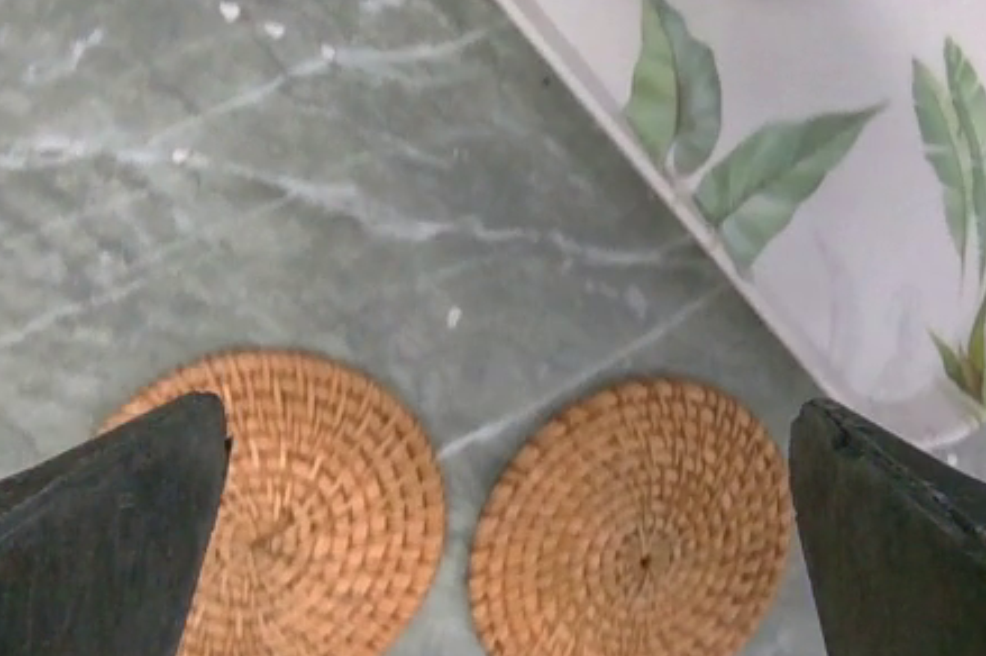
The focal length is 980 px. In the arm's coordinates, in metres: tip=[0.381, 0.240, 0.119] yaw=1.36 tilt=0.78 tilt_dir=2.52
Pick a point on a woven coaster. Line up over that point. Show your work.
Woven coaster: at (331, 526)
Where the gripper would land: (367, 300)
Error right in the image ≈ -0.012 m
Error up in the image ≈ -0.058 m
Image right, in the arm's axes = (cos(yaw), sin(yaw)) = (cos(1.36), sin(1.36)) = (0.209, 0.978)
Image up, in the arm's axes = (-sin(yaw), cos(yaw)) = (-0.978, 0.209)
Move = error right · image right + error up · image up = -0.012 · (0.209, 0.978) + (-0.058) · (-0.978, 0.209) = (0.054, -0.024) m
Target = tip + move = (0.381, 0.240) + (0.054, -0.024) = (0.435, 0.216) m
Length of the move = √(0.054² + (-0.024)²) = 0.059 m
Lined up to begin with (within 0.02 m)? 0.059 ≥ 0.02, so no
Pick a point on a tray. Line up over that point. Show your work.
Tray: at (919, 106)
Where the gripper would land: (367, 300)
Error right in the image ≈ 0.169 m
Error up in the image ≈ 0.050 m
Image right, in the arm's axes = (cos(yaw), sin(yaw)) = (cos(1.36), sin(1.36)) = (0.209, 0.978)
Image up, in the arm's axes = (-sin(yaw), cos(yaw)) = (-0.978, 0.209)
Move = error right · image right + error up · image up = 0.169 · (0.209, 0.978) + 0.050 · (-0.978, 0.209) = (-0.014, 0.176) m
Target = tip + move = (0.381, 0.240) + (-0.014, 0.176) = (0.367, 0.416) m
Length of the move = √((-0.014)² + 0.176²) = 0.177 m
Lined up to begin with (within 0.02 m)? 0.177 ≥ 0.02, so no
